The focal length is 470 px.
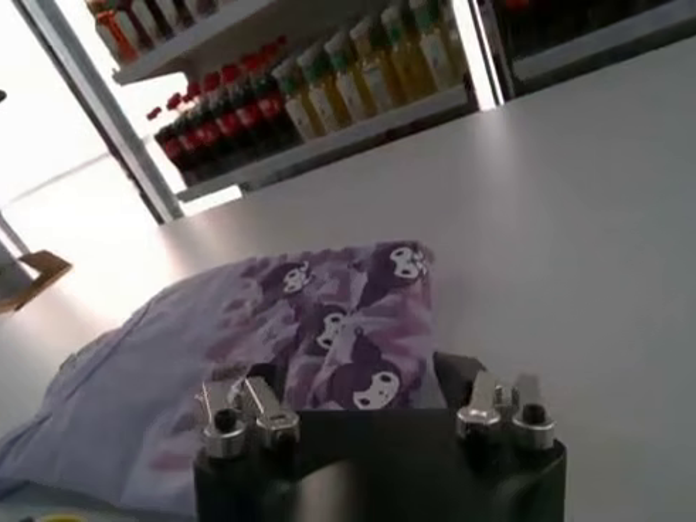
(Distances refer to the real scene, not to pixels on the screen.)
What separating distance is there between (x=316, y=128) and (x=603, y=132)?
0.882 m

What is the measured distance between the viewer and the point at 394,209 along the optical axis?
43.3 centimetres

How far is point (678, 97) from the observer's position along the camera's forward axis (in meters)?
0.376

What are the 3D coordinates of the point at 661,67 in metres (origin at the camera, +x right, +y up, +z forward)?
(0.294, 0.181, 0.436)

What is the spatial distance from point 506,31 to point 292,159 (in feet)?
1.897

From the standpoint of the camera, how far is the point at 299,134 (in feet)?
3.928

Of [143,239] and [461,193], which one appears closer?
[461,193]

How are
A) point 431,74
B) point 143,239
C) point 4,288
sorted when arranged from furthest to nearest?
point 4,288 → point 431,74 → point 143,239

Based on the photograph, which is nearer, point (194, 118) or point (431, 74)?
point (431, 74)

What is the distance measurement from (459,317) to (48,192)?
2840mm

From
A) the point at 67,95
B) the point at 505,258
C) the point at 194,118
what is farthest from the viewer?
the point at 67,95

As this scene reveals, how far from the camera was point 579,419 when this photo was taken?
188 millimetres

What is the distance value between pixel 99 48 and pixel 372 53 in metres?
1.422

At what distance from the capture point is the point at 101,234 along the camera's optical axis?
2.599 m

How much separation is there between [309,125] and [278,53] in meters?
0.243

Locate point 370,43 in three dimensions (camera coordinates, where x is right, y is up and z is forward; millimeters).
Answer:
(51, 486, 1053)

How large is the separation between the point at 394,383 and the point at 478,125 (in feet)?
1.276

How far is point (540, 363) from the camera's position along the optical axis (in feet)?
0.718

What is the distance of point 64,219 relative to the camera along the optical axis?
2.622 meters

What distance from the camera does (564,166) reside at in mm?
362

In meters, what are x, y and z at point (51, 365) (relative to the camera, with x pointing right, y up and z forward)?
(-0.304, -0.107, 0.479)

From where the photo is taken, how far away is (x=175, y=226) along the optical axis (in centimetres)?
73.4

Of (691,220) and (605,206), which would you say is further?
(605,206)
